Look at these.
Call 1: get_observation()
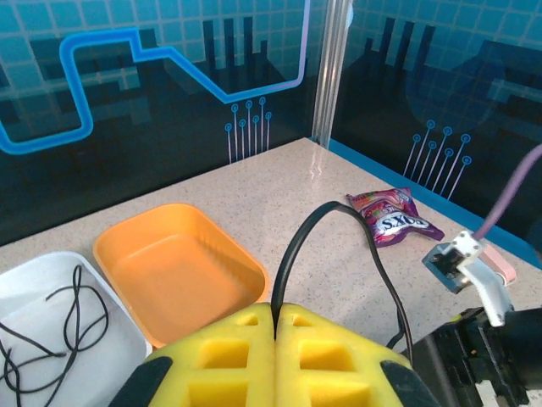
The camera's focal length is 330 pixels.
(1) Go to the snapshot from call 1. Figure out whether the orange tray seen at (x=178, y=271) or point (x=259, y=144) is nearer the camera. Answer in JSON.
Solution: {"result": "orange tray seen at (x=178, y=271)"}
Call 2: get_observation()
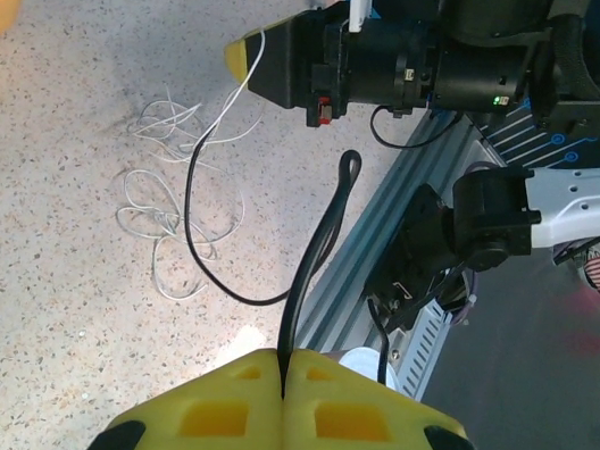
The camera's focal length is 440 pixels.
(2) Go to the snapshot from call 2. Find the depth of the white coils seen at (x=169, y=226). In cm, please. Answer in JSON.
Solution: {"result_cm": 37}
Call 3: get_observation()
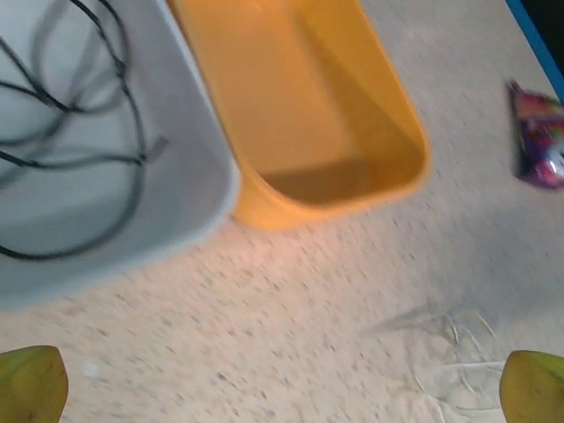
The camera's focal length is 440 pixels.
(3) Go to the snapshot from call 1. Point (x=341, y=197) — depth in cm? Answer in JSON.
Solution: {"result_cm": 67}
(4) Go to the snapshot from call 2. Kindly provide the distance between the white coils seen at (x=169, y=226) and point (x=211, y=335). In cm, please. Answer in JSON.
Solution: {"result_cm": 10}
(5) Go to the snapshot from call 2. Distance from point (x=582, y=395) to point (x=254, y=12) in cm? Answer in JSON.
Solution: {"result_cm": 69}
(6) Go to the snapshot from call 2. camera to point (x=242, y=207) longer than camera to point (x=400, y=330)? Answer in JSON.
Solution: {"result": false}
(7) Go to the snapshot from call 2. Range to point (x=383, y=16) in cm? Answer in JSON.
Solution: {"result_cm": 69}
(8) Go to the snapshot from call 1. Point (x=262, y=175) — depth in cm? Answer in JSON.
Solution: {"result_cm": 72}
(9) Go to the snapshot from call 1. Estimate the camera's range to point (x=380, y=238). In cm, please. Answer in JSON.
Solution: {"result_cm": 54}
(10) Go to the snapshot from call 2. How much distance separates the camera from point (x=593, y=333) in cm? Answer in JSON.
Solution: {"result_cm": 74}
